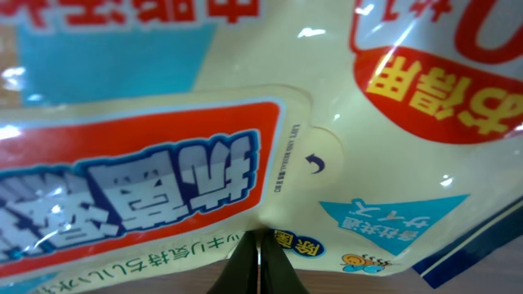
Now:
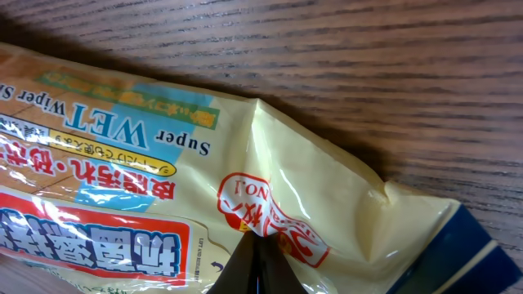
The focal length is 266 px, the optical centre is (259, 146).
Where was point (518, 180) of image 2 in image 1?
out of view
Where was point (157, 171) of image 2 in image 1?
out of view
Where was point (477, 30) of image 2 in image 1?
out of view
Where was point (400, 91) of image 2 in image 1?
out of view
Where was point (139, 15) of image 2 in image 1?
out of view
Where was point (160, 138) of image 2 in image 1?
out of view
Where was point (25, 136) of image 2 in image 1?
out of view
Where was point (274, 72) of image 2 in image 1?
out of view
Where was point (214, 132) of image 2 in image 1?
out of view
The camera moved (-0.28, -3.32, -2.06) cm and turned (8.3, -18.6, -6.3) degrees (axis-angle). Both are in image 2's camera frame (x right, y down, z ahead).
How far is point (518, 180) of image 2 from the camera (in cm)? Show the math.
Same point in image 1: out of view, so can't triangulate
Depth ≈ 6.0 cm
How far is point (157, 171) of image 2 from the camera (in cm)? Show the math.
Same point in image 1: out of view, so can't triangulate
Depth ≈ 7.8 cm
